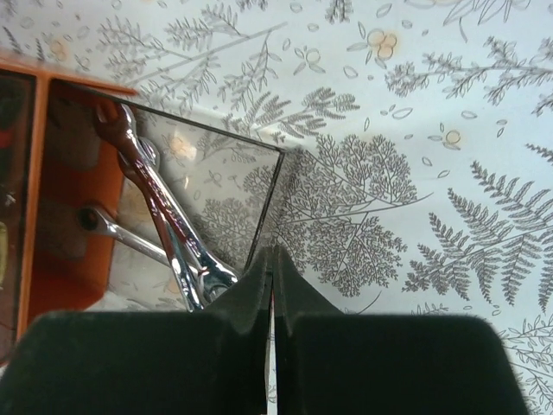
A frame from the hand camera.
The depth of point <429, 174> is 0.202 meters.
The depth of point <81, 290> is 0.262 meters.
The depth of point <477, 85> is 0.186 meters.
